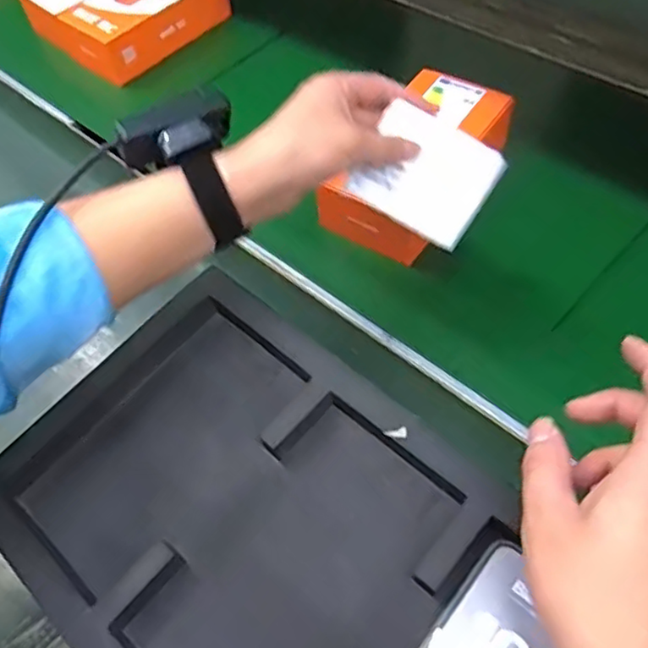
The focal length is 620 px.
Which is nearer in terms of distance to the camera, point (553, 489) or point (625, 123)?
point (553, 489)

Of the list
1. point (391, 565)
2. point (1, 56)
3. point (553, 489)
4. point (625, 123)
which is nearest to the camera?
point (553, 489)

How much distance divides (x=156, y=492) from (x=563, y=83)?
3.899ft

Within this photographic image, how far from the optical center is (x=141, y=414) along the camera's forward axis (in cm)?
41.8

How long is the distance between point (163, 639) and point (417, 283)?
1.114ft

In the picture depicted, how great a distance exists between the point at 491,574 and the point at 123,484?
22.8cm

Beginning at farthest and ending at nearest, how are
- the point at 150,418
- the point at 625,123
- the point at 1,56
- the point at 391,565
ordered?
the point at 625,123 → the point at 1,56 → the point at 150,418 → the point at 391,565

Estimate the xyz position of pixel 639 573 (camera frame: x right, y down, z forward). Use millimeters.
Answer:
(117, 93, 233)

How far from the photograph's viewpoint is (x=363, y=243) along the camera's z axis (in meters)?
0.561

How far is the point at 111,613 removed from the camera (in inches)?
13.00

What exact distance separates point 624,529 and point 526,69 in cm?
118.0

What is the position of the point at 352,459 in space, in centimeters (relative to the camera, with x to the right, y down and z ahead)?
(1.7, 8.4, 38.5)

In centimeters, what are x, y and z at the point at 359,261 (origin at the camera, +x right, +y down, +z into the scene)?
(3.1, -5.6, 56.4)

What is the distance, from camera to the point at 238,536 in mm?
366

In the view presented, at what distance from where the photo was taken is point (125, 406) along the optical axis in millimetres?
422

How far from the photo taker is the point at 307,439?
1.290 ft

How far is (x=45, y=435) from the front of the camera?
39.5cm

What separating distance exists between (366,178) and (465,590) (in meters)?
0.263

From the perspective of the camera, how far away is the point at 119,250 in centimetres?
36.0

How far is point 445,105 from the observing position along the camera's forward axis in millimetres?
596

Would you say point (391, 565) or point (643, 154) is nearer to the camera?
point (391, 565)

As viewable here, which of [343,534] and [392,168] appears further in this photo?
[392,168]

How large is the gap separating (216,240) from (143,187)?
5.8 centimetres
